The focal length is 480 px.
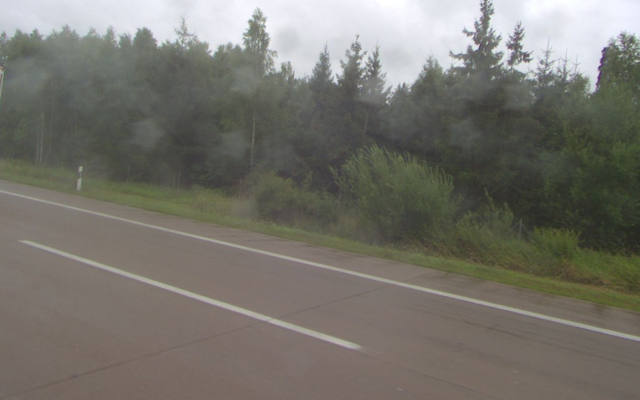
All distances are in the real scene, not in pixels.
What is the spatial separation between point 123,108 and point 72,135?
563 centimetres

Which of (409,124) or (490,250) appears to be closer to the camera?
(490,250)

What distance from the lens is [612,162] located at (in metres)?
19.6

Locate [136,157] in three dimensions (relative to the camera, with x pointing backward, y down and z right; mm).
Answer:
(-34690, -2994, -13320)

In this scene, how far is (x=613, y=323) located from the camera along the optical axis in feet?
25.3

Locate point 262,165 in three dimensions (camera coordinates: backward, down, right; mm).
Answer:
(-32326, -2230, -3923)

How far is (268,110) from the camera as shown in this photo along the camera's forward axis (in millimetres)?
33995

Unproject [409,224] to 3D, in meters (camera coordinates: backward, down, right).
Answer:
(-19.01, 0.93, 3.50)

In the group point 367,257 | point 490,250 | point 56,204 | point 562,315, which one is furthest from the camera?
point 490,250

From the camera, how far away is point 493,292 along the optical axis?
8.98 meters

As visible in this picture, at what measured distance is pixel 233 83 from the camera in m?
36.1

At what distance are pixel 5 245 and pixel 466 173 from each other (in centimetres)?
1950

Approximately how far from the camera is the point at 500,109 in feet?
75.7

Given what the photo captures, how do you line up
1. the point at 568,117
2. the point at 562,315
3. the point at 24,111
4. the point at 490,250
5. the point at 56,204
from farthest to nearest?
1. the point at 568,117
2. the point at 490,250
3. the point at 24,111
4. the point at 56,204
5. the point at 562,315

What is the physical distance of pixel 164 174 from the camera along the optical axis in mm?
36488

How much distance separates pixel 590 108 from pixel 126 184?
28776mm

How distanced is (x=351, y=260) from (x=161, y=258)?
4.30 meters

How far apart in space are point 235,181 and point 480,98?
1731 centimetres

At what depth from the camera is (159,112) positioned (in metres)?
38.1

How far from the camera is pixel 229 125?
31922mm

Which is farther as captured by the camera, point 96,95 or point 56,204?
point 96,95

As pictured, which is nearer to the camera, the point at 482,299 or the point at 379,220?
the point at 482,299

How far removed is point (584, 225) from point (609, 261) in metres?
3.88
